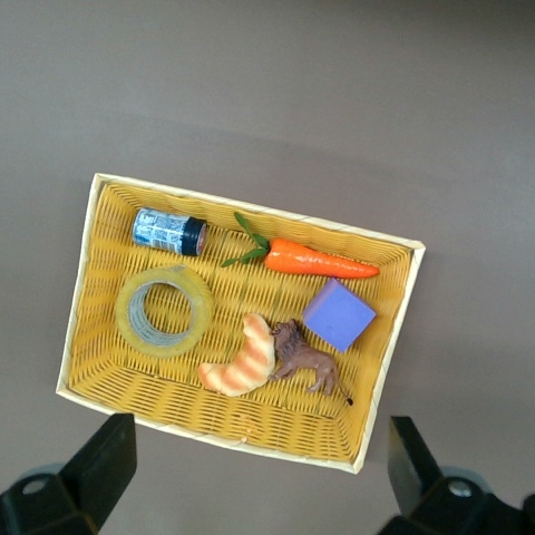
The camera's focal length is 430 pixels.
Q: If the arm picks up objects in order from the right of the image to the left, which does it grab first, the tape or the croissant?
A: the croissant
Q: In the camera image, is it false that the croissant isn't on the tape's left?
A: no
